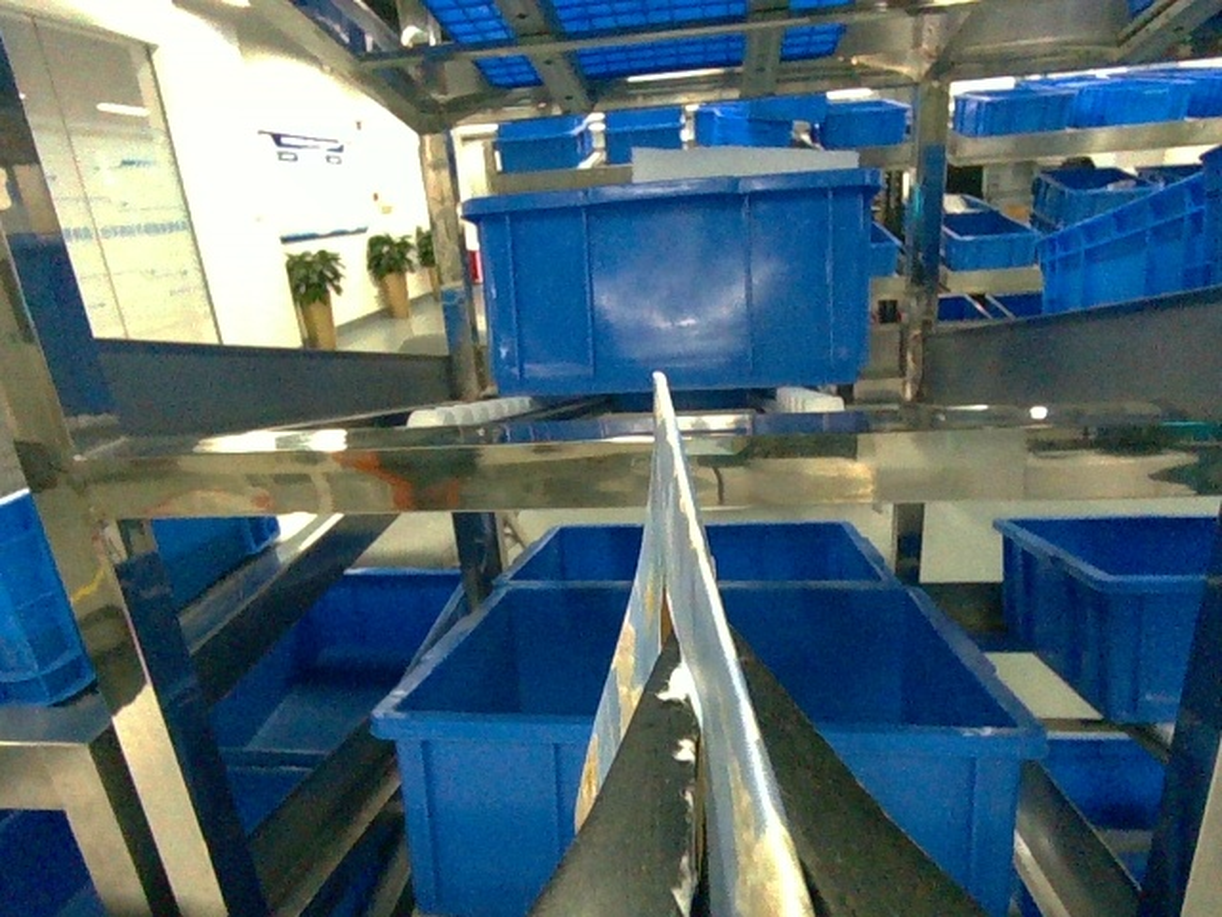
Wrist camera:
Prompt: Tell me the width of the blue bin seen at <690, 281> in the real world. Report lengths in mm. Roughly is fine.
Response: 170

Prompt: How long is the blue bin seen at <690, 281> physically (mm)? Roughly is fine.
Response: 328

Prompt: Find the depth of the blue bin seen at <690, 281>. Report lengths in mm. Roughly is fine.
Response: 646

